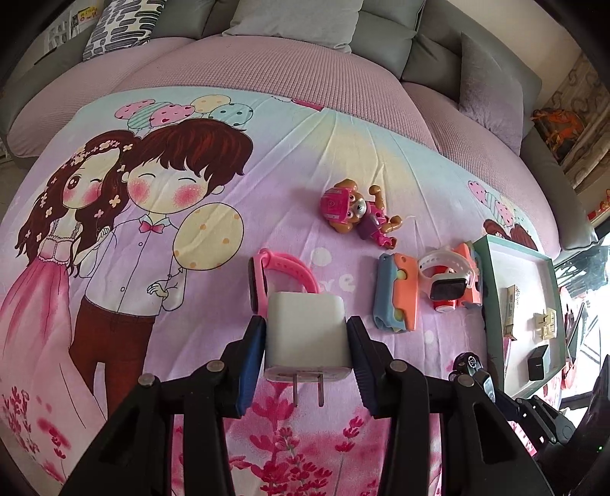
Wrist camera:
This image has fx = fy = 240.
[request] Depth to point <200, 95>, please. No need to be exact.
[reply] about 0.26 meters
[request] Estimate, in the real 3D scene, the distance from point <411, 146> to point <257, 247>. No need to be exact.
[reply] about 0.30 meters
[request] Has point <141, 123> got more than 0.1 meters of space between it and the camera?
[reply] yes
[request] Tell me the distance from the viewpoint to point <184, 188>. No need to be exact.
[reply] about 0.19 meters
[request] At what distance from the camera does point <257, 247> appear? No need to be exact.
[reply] about 0.19 meters
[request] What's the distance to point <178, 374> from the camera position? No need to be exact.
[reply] about 0.14 meters
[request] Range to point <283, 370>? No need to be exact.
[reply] about 0.10 meters
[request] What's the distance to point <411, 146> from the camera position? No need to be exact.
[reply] about 0.32 meters
